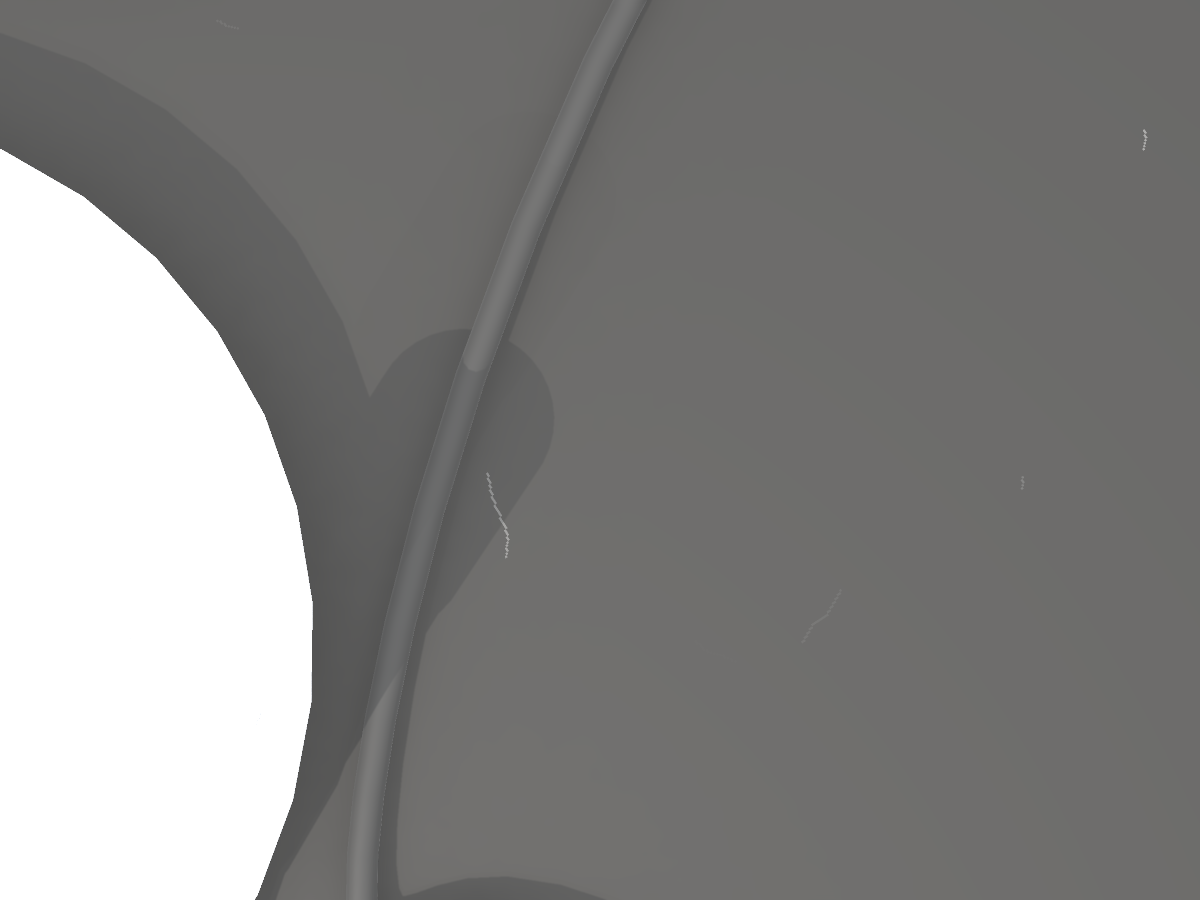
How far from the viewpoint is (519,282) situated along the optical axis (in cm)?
43.7

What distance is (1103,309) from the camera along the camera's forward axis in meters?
0.442

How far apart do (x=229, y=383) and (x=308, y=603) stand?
0.047 metres

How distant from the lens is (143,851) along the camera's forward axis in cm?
42.0

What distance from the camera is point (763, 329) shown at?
1.448 feet

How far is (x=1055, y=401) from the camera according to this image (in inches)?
17.32

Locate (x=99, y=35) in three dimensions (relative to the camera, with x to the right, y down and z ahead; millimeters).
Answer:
(-106, -88, 447)

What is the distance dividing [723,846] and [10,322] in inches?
7.11

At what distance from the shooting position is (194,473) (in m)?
0.425

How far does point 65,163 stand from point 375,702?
0.430 feet

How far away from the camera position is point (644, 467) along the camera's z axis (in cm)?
43.9

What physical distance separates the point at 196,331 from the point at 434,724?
94mm

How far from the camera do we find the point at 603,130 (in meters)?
0.445

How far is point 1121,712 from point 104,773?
0.208 meters

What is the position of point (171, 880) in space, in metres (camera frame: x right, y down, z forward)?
(-0.085, 0.085, 0.418)

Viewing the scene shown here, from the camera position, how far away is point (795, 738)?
434 millimetres

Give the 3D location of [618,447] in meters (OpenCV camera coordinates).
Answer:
(0.004, -0.001, 0.439)

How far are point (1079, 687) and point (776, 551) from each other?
6.8cm
